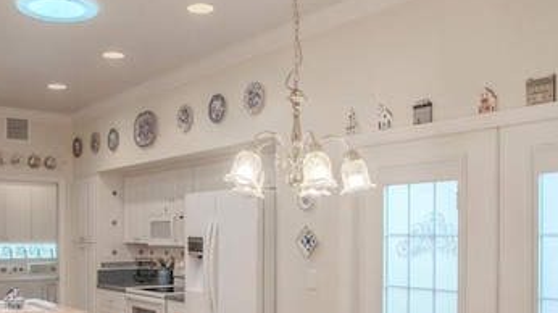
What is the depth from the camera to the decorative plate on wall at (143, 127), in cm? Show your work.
Opposite edges: (145, 110), (145, 148)
Real size across the view ≈ 35.9 cm
Size in the image = 148 − 110 = 38 px
Focal length ≈ 620 px
Depth = focal length × real size / size in the image = 620 × 35.9 / 38 = 585.7 cm
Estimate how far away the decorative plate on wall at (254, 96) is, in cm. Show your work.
Opposite edges: (254, 81), (253, 115)
Real size across the view ≈ 24.2 cm
Size in the image = √((254 − 253)² + (115 − 81)²) = 34 px
Depth = focal length × real size / size in the image = 620 × 24.2 / 34 = 441.3 cm
